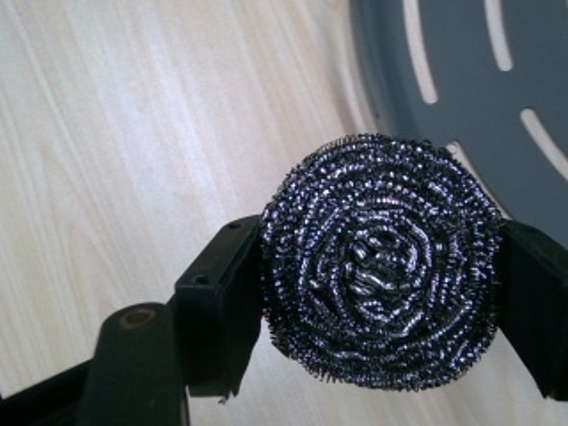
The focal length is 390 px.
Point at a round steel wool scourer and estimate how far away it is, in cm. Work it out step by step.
Pixel: (382, 217)
Edges: (373, 388), (386, 136)
Size in the image = √((386 − 373)² + (388 − 136)²) = 252 px
Actual size ≈ 4.9 cm
Distance = focal length × actual size / size in the image = 390 × 4.9 / 252 = 7.6 cm
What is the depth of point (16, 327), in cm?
20.2
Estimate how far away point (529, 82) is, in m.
0.190
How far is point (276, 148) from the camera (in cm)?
19.5
